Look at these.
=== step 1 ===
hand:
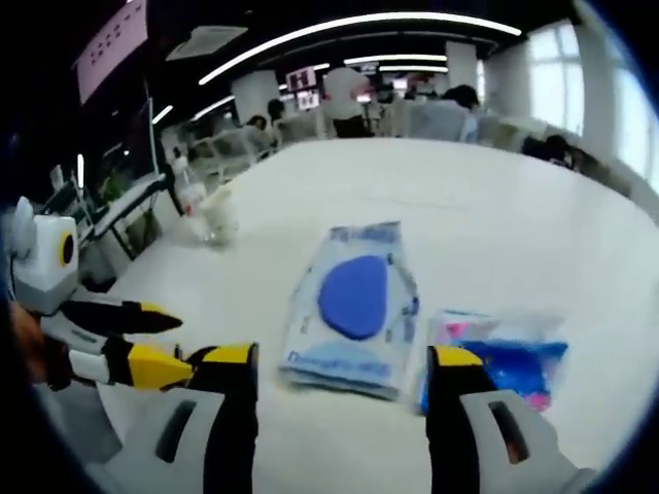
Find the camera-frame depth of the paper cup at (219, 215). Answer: It's 32.3 cm away.
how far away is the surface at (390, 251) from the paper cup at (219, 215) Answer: Somewhere around 27.7 cm.
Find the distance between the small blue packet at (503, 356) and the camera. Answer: It's roughly 12.7 cm from the lens.
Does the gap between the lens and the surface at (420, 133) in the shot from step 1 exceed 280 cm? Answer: no
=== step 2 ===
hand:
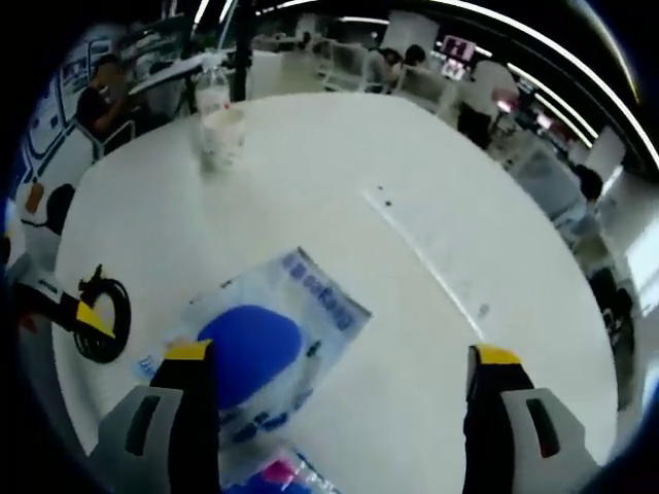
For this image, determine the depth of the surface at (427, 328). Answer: 20.8 cm, roughly.
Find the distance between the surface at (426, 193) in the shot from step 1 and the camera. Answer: I'd estimate 39.9 cm.
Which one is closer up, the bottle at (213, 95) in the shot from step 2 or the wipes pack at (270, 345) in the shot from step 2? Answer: The wipes pack is nearer the lens.
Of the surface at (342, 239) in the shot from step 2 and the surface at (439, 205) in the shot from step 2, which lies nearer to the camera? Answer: Should be the surface at (342, 239) in the shot from step 2.
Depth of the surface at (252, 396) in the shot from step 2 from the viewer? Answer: About 13.8 cm from the camera.
